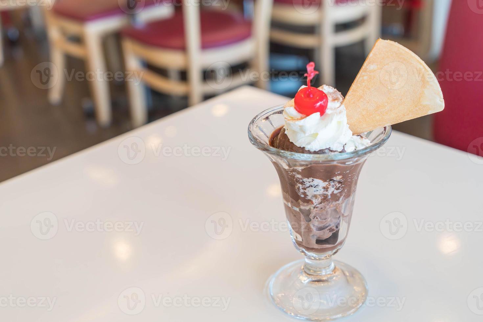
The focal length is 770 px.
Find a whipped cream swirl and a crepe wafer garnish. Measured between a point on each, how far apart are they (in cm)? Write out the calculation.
Whipped cream swirl: at (322, 126), depth ≈ 52.7 cm
Crepe wafer garnish: at (391, 89), depth ≈ 53.7 cm
Offset across the image ≈ 5.6 cm
Depth offset = 53.7 - 52.7 = 1.0 cm
Straight-line distance = sqrt(offset across the image^2 + depth offset^2) = sqrt(5.6^2 + 1.0^2) = 5.7 cm
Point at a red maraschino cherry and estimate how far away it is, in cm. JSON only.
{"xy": [311, 95], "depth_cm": 53.2}
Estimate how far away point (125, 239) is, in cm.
66.0
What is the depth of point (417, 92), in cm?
52.9
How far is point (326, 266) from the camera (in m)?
0.591
